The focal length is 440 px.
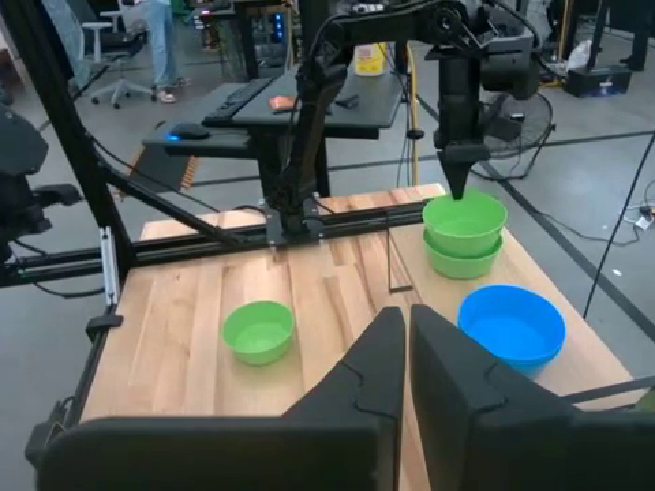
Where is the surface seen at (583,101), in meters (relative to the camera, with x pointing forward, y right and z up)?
(3.834, 2.339, 1.315)

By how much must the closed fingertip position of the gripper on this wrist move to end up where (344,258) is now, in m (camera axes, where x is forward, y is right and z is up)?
(0.836, 0.019, -0.009)

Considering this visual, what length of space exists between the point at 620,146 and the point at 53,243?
376.7 centimetres

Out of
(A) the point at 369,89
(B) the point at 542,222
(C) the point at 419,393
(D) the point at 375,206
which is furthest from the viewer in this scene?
(B) the point at 542,222

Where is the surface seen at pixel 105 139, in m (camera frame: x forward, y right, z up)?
(3.825, -1.825, 0.877)

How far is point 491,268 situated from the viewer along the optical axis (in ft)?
2.142

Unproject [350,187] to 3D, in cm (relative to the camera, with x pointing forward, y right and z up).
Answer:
(291.3, 15.6, 38.0)

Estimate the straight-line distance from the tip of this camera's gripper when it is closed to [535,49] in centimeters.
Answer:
59.2

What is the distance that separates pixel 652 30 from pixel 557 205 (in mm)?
3409

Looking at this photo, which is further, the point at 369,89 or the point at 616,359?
the point at 369,89

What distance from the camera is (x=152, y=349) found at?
2.537 feet

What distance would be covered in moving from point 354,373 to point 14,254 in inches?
43.65

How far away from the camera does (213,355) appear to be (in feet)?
2.470

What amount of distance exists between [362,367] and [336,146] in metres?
3.462

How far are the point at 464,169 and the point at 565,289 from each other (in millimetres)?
1612

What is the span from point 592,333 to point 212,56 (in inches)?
208.50

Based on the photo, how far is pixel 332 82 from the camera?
2.424 feet

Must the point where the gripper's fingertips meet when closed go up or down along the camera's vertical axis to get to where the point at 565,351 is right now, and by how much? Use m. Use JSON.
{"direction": "down", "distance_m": 0.111}

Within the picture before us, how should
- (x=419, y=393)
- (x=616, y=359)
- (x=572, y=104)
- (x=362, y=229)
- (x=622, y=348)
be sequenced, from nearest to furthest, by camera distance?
(x=419, y=393)
(x=616, y=359)
(x=362, y=229)
(x=622, y=348)
(x=572, y=104)

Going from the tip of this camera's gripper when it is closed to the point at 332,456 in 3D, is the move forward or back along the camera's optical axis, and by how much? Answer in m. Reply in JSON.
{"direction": "back", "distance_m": 0.073}

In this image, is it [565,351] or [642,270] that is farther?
[642,270]

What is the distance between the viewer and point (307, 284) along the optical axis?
882mm

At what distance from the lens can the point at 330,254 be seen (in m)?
0.956

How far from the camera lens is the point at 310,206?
3.502 feet

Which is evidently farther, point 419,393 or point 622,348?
point 622,348

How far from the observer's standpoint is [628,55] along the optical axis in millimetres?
4363

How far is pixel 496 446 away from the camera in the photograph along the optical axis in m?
0.052
